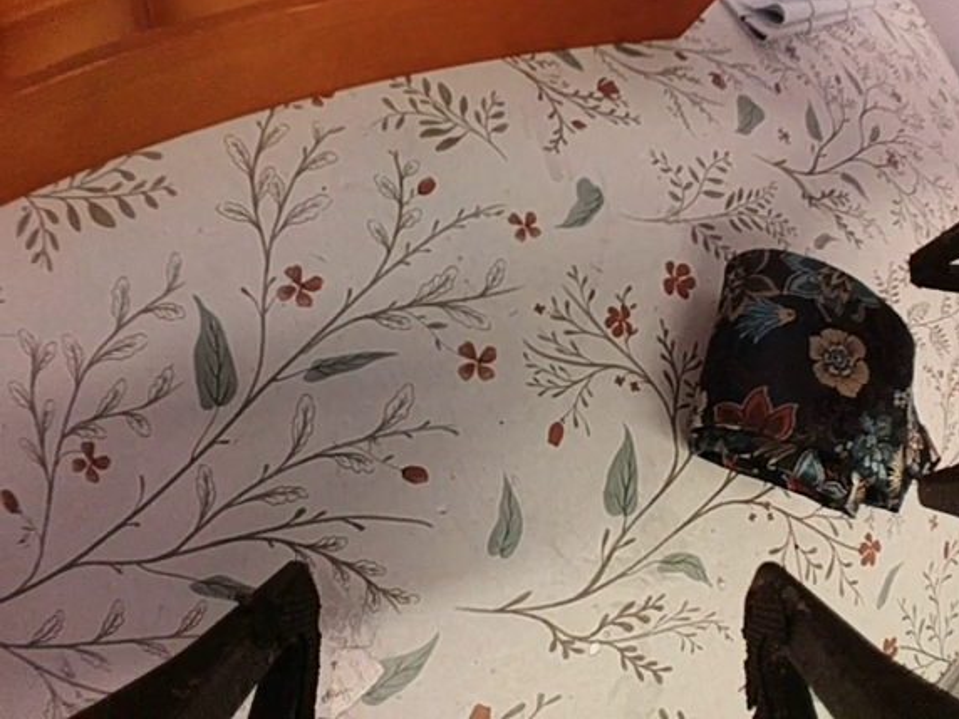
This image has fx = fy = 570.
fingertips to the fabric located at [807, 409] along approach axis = 7 cm
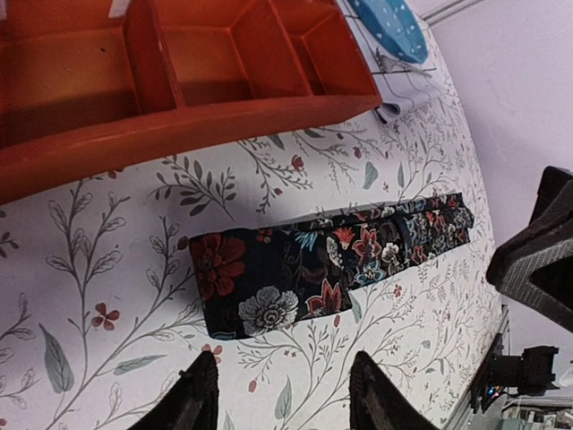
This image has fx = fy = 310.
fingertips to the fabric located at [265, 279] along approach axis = 4 cm
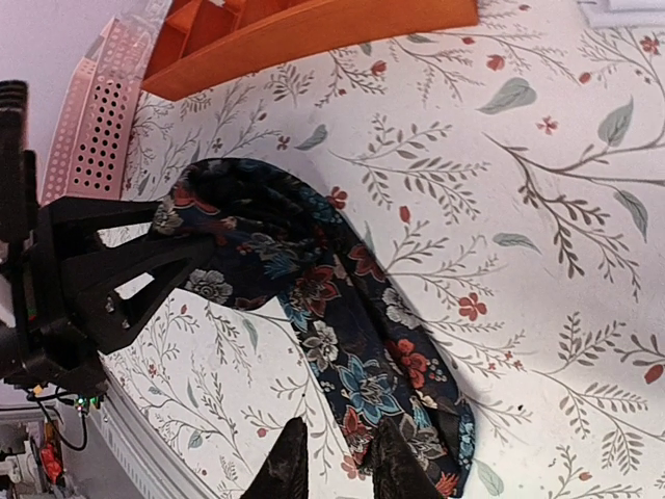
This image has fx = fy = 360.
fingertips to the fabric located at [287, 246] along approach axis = 11 cm
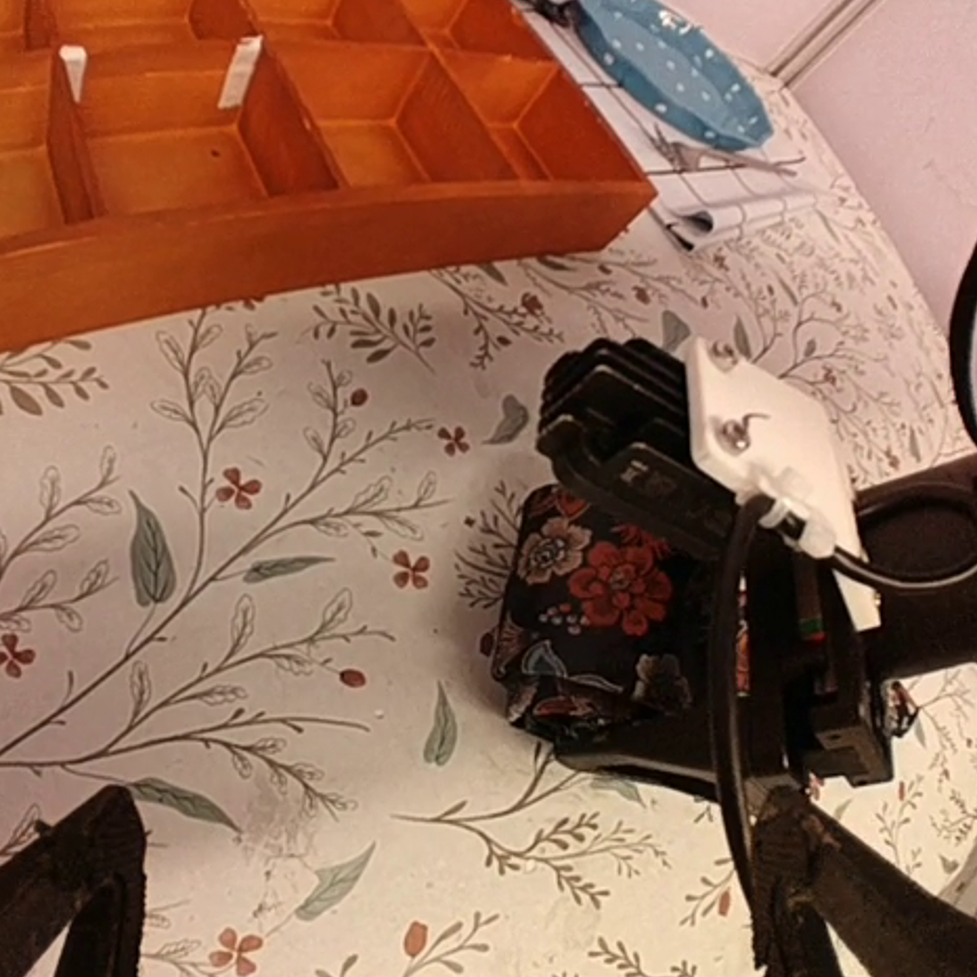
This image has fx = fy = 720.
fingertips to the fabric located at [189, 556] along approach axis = 11 cm
